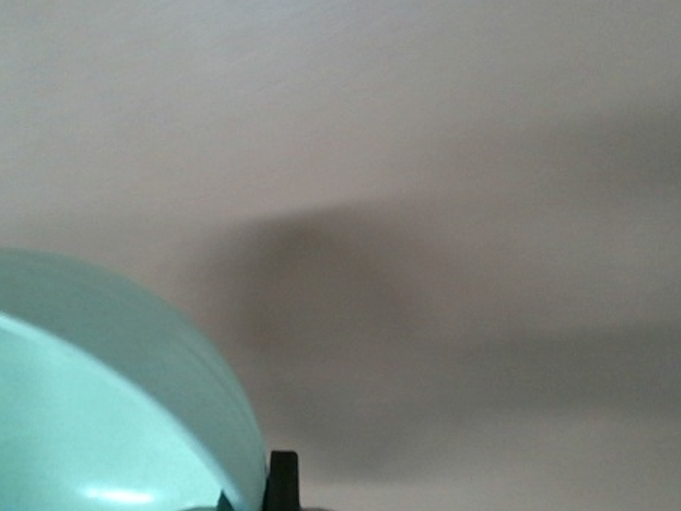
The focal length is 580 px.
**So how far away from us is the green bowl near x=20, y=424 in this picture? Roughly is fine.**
around 7 in

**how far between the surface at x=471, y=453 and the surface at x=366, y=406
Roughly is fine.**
around 2 in

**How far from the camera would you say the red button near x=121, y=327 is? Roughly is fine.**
can't see any red button

